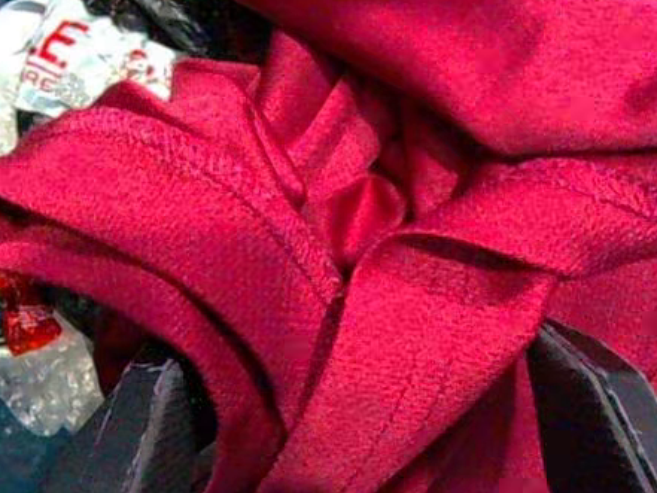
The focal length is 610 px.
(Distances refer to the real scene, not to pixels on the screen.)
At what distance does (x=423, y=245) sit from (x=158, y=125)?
1.83 inches

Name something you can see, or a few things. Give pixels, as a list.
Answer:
- silvery plastic wrapper [54,55]

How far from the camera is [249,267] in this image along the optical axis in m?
0.09

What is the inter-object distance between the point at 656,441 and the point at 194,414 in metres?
0.06

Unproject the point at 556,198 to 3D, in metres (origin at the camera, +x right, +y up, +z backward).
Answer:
(0.036, 0.008, -0.100)

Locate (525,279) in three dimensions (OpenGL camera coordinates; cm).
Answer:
(3.1, -0.5, -9.9)

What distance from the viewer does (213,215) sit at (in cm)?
8.9

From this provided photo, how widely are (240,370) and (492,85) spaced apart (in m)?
0.07

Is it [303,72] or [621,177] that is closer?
[621,177]

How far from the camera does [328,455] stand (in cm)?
9.4

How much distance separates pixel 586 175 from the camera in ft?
0.34

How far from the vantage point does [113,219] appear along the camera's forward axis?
3.32 inches

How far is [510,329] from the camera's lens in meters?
0.10

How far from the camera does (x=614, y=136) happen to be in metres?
0.11

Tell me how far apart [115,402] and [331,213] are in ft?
0.21

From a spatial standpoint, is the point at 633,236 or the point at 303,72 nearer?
the point at 633,236

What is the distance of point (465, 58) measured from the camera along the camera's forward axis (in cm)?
11.2
